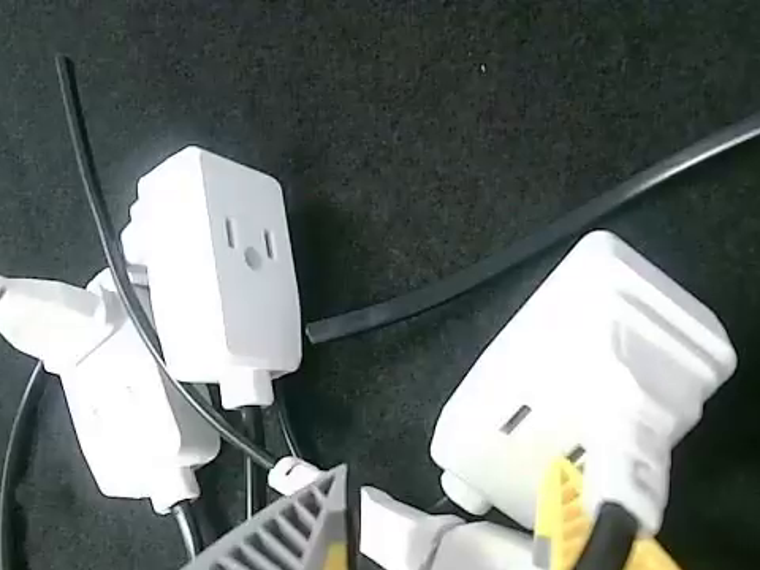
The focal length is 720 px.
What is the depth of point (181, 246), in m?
0.152
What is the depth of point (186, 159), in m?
0.154
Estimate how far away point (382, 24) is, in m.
0.187
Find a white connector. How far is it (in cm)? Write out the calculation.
Location: (206, 230)
Edges: (191, 146), (233, 407)
Span in pixels = √((233 - 191)² + (407 - 146)²) = 264 px
Real span ≈ 5.6 cm
Distance from the camera = focal length × real span / span in pixels = 720 × 5.6 / 264 = 15.3 cm
